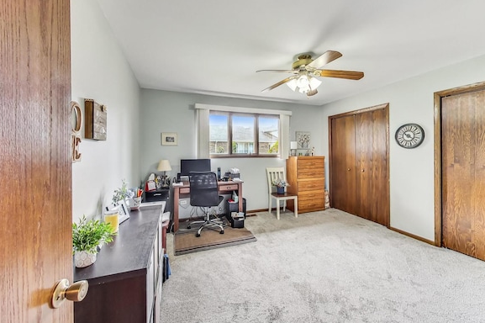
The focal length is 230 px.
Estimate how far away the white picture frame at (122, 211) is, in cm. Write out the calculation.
Edges: (117, 202), (125, 220)
True span ≈ 16.9 cm
Apparent span = √((125 - 117)² + (220 - 202)²) = 20 px
Distance from the camera = focal length · true span / apparent span = 230 · 16.9 / 20 = 194.3 cm
